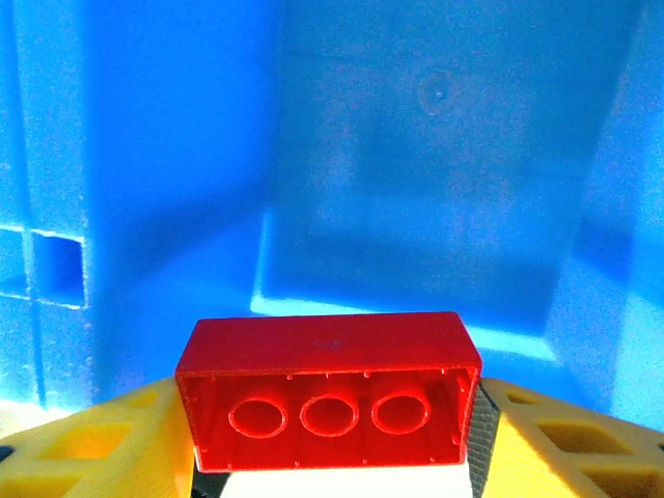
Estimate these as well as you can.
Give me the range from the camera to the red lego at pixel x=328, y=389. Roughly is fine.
9cm.

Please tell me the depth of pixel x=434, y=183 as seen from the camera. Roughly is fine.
16cm.

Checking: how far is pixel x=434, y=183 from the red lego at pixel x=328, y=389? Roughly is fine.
11cm.

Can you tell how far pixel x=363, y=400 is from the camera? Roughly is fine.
9cm.

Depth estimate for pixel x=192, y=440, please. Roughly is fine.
9cm.

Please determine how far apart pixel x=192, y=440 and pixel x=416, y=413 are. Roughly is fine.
5cm.

